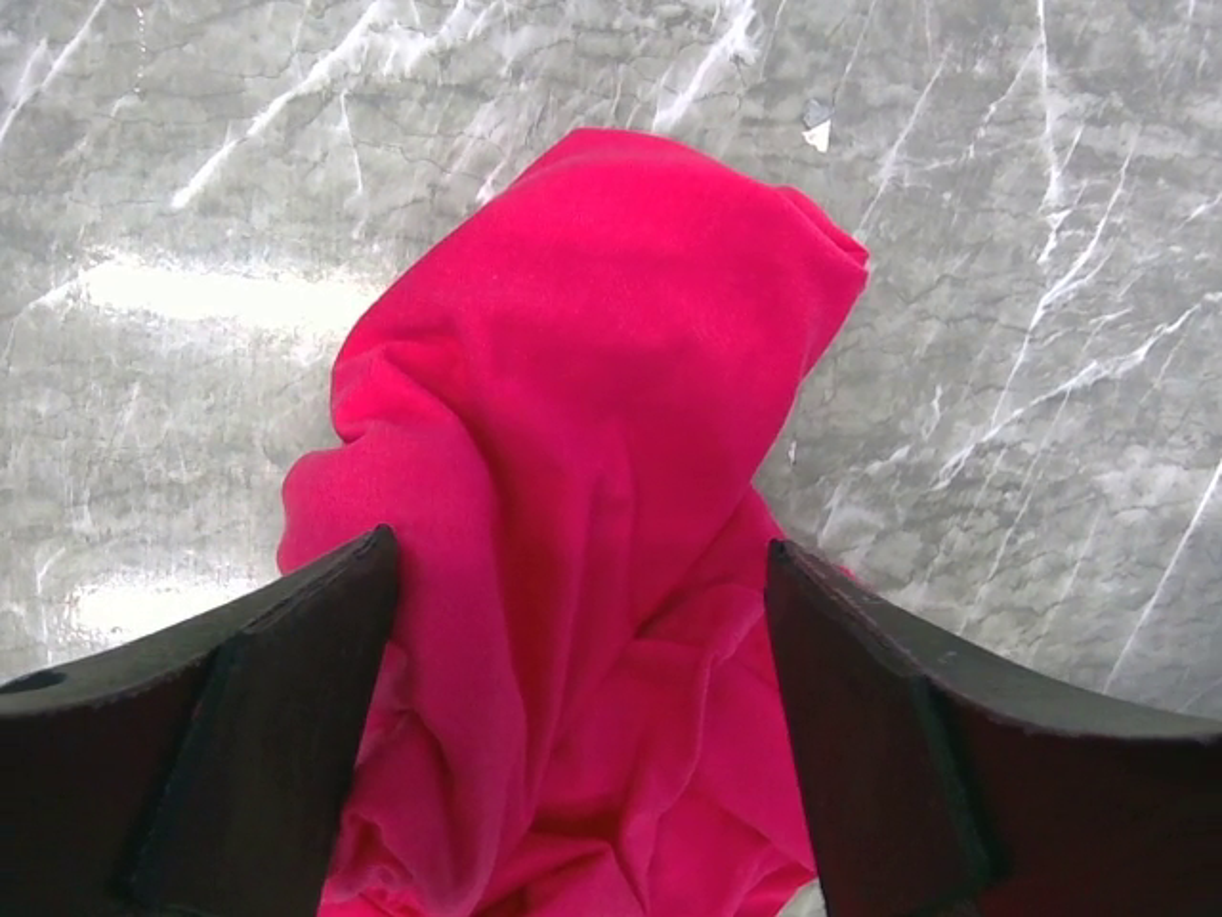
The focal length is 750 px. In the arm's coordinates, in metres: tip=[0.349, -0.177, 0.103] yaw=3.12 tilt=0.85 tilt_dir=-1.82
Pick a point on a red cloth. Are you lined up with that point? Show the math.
Red cloth: pixel (562, 400)
Going straight down, the gripper lands at: (546, 523)
Error right in the picture ≈ 0.004 m
Error up in the picture ≈ 0.030 m
Picture right, in the arm's axes = (cos(yaw), sin(yaw)) = (cos(3.12), sin(3.12)) = (-1.000, 0.022)
Picture up, in the arm's axes = (-sin(yaw), cos(yaw)) = (-0.022, -1.000)
Move = error right × picture right + error up × picture up = 0.004 × (-1.000, 0.022) + 0.030 × (-0.022, -1.000) = (-0.005, -0.030) m
New position = tip + move = (0.349, -0.177) + (-0.005, -0.030) = (0.344, -0.207) m
Length of the move = √((-0.005)² + (-0.030)²) = 0.030 m
Lined up (within 0.02 m)? 0.030 ≥ 0.02, so no
